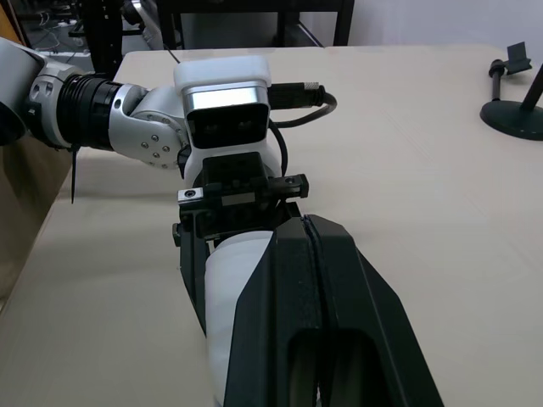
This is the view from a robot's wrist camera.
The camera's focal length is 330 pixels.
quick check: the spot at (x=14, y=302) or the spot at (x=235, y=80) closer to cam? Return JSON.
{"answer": "spot at (x=235, y=80)"}
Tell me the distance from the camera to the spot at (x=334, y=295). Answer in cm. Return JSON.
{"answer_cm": 6.2}
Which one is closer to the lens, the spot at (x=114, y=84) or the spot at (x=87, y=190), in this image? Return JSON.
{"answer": "spot at (x=114, y=84)"}
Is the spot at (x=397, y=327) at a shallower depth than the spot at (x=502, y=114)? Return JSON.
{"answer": true}
